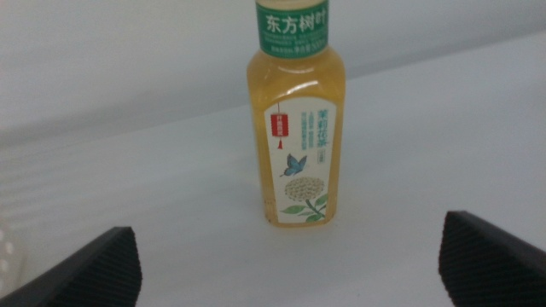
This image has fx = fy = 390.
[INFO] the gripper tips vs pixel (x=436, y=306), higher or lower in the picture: higher
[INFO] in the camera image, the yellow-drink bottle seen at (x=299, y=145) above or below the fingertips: above
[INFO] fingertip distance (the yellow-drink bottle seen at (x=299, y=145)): 13.6 centimeters
